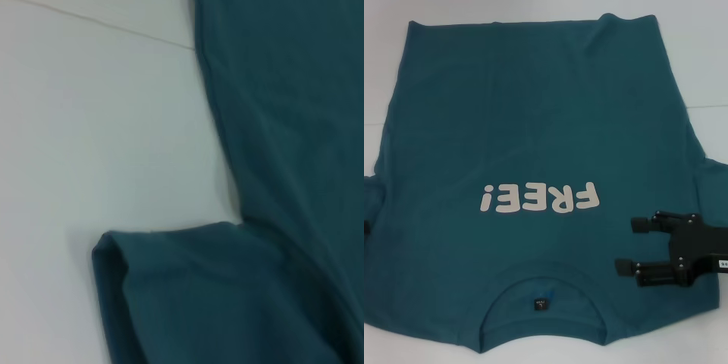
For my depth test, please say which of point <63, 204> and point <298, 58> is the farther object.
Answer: point <298, 58>
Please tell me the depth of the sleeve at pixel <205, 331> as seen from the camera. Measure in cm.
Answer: 23.2
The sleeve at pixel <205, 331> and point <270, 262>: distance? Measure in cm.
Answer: 5.0
